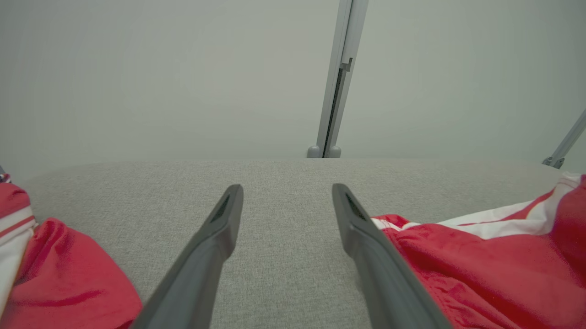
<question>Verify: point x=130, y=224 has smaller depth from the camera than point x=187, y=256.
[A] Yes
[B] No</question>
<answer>[B] No</answer>
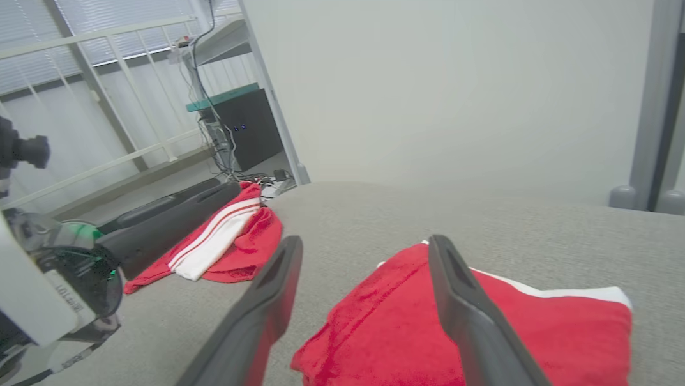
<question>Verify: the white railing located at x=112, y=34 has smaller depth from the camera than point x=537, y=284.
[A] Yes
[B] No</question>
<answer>[B] No</answer>
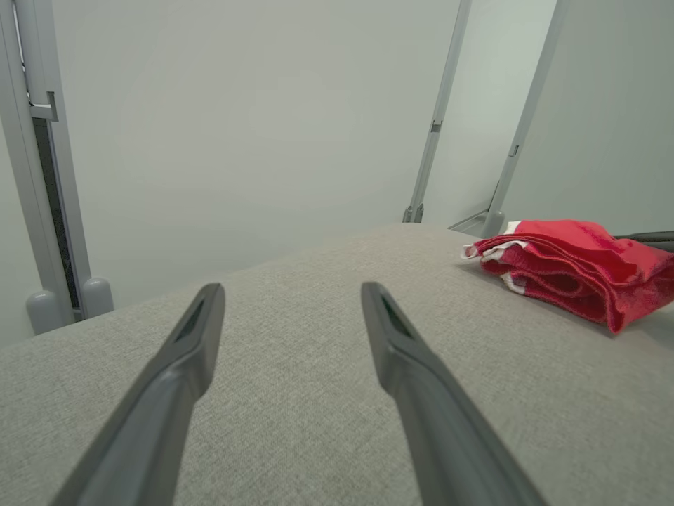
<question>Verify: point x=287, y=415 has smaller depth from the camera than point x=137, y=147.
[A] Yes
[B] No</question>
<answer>[A] Yes</answer>
